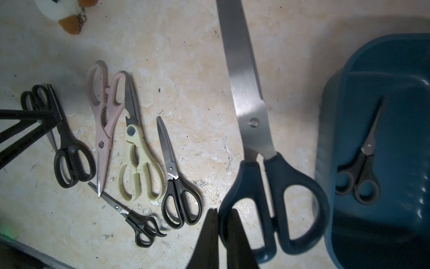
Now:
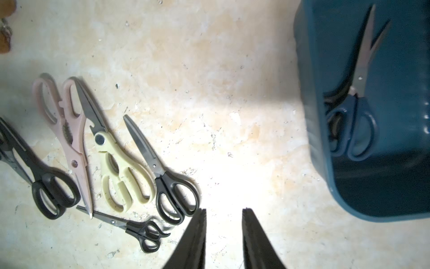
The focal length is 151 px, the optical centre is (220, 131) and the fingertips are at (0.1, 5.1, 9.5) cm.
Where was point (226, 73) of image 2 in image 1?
[257, 109]
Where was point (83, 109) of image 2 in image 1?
[125, 100]
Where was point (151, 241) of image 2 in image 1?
[146, 236]
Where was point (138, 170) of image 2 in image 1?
[155, 167]
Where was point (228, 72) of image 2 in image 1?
[259, 109]
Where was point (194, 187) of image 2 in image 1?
[200, 198]
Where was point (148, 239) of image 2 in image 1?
[144, 234]
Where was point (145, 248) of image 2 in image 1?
[139, 241]
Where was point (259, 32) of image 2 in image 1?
[292, 85]
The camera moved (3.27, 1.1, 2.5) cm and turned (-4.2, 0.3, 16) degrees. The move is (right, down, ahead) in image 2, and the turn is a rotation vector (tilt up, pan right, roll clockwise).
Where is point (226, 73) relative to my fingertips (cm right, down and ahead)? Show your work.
Match in image 1: (257, 109)
Lens distortion: small
With the camera's turn undone = (257, 109) rotated by (4.2, -0.3, -16) degrees = (248, 88)
Disparity in x = 248 - 226 = 22 px
Pixels from centre = 248 - 220 = 28 px
Depth = (focal length * move right - pixels from centre * move ahead) / disparity = (151 * 3.27 - 28 * 2.5) / 22 = (493.77 - 70) / 22 = 423.77 / 22 = 19.3 cm
Right of the camera ≈ 0.8 cm
Down from the camera ≈ -6.9 cm
Offset = (right, down, depth) - fingertips = (0.8, -6.9, 19.3) - (0.1, 5.1, 9.5) = (0.7, -12.0, 9.8) cm
Between the fingers? no
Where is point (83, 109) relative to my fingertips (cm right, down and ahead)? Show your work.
Match in image 1: (125, 100)
Lens distortion: small
With the camera's turn undone = (125, 100) rotated by (4.2, -0.3, -16) degrees = (116, 116)
Disparity in x = 116 - 83 = 33 px
Pixels from centre = 116 - 220 = -104 px
Depth = (focal length * move right - pixels from centre * move ahead) / disparity = (151 * 3.27 - (-104) * 2.5) / 33 = (493.77 - (-260)) / 33 = 753.77 / 33 = 22.8 cm
Right of the camera ≈ -20.9 cm
Down from the camera ≈ -3.1 cm
Offset = (right, down, depth) - fingertips = (-20.9, -3.1, 22.8) - (0.1, 5.1, 9.5) = (-21.0, -8.2, 13.3) cm
Between the fingers? no
